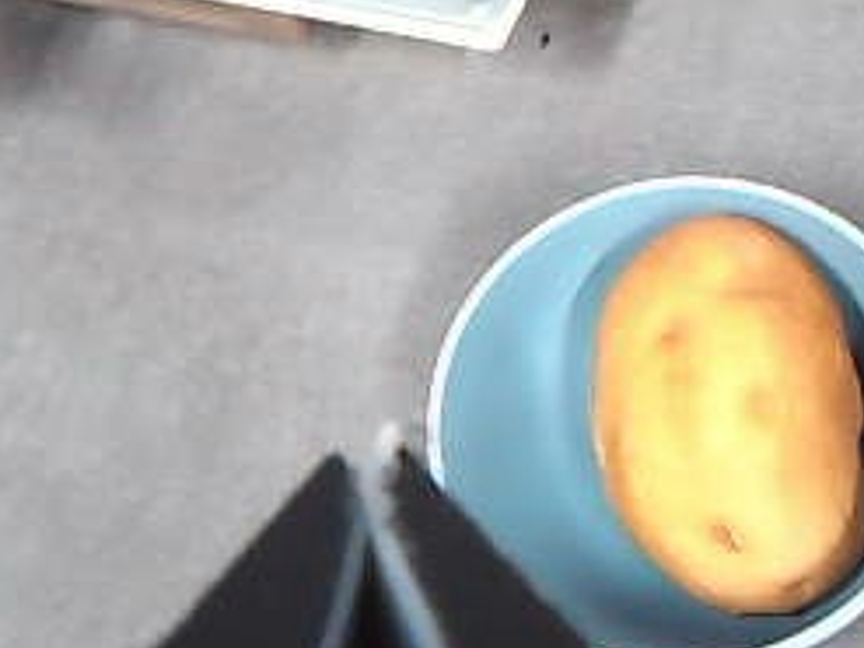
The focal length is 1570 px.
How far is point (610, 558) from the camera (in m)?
0.406
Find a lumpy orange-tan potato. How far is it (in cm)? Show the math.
Position in the image: (736, 411)
Edges: (716, 214), (741, 609)
Apparent size = √((741 - 716)² + (609 - 214)²) = 396 px
Physical size ≈ 9.3 cm
Distance = focal length × physical size / apparent size = 1570 × 9.3 / 396 = 36.9 cm
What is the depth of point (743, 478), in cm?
35.7
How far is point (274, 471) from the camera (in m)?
0.457
